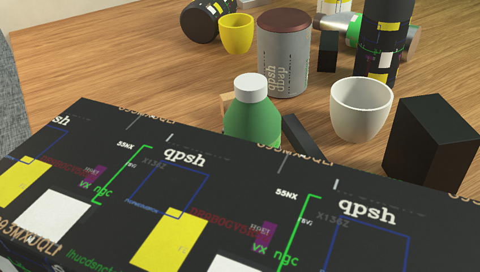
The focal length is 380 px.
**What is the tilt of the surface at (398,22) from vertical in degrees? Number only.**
1

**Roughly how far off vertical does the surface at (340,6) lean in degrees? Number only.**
0

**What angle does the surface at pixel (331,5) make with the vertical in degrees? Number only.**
0

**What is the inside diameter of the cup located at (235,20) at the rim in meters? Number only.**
0.05

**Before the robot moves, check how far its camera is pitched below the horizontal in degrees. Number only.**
41

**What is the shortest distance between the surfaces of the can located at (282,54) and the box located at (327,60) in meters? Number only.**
0.03

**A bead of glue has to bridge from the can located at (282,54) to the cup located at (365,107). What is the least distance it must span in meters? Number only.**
0.06

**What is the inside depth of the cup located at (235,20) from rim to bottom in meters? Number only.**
0.05

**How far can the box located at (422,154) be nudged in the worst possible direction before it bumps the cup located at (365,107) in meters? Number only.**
0.03

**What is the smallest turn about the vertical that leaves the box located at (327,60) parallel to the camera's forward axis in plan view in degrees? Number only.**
15

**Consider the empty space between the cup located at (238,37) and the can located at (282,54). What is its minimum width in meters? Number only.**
0.08

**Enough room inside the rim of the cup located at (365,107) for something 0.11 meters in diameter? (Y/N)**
N

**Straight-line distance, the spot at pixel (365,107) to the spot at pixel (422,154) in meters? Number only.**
0.16

